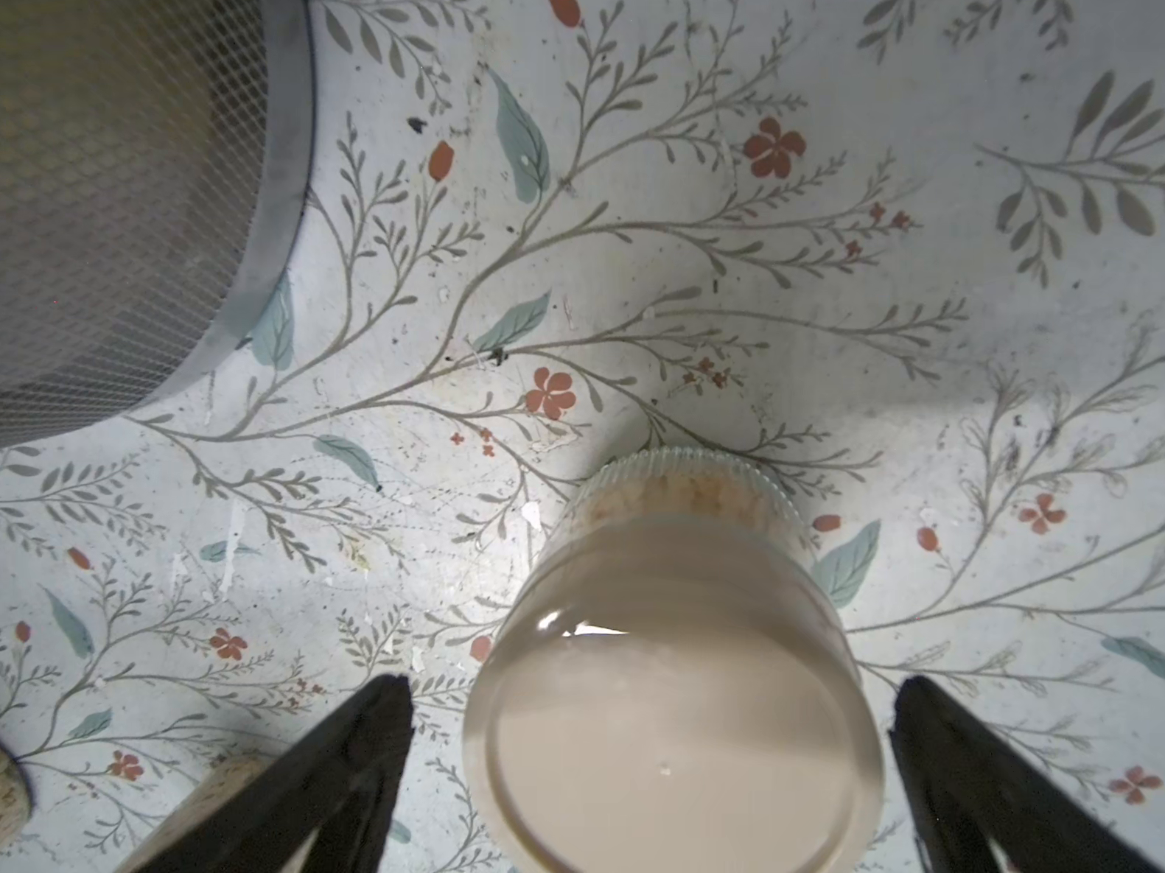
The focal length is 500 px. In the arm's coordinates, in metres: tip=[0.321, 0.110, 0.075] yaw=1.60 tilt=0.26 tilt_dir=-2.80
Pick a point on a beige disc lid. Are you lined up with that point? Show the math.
Beige disc lid: pixel (675, 739)
Spot straight below the gripper: (659, 706)
Gap right in the image ≈ 0.003 m
Gap up in the image ≈ 0.000 m
Image right, in the arm's axes = (cos(yaw), sin(yaw)) = (cos(1.60), sin(1.60)) = (-0.029, 1.000)
Image up, in the arm's axes = (-sin(yaw), cos(yaw)) = (-1.000, -0.029)
Move = gap right × image right + gap up × image up = 0.003 × (-0.029, 1.000) + 0.000 × (-1.000, -0.029) = (0.000, 0.003) m
New position = tip + move = (0.321, 0.110) + (0.000, 0.003) = (0.321, 0.113) m
Distance to move = √(0.000² + 0.003²) = 0.003 m
Lined up (within 0.02 m)? 0.003 < 0.02, so yes
